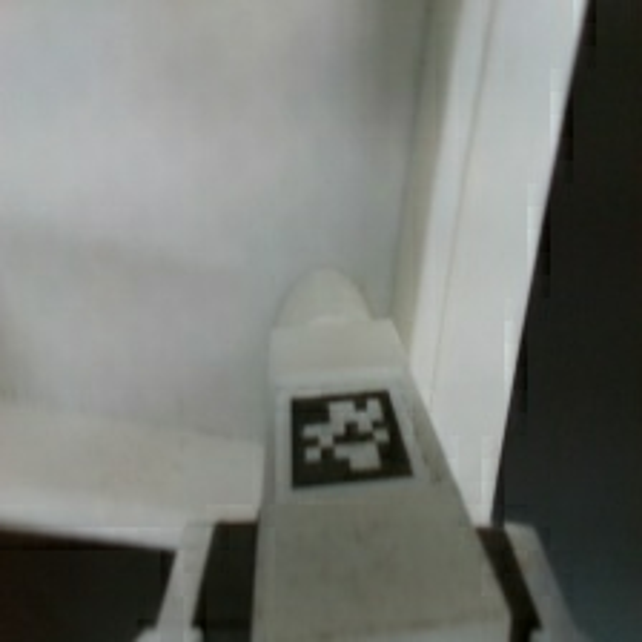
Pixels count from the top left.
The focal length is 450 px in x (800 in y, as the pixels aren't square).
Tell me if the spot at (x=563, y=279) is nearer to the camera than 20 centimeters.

Yes

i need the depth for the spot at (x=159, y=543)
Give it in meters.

Its depth is about 0.122 meters.

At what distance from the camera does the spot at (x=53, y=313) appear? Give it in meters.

It's about 0.135 meters away.

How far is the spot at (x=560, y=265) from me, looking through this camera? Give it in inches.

About 5.6 inches.

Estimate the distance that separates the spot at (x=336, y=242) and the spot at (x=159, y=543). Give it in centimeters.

My estimate is 6.9 centimeters.

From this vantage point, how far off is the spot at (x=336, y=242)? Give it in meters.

I'd estimate 0.136 meters.

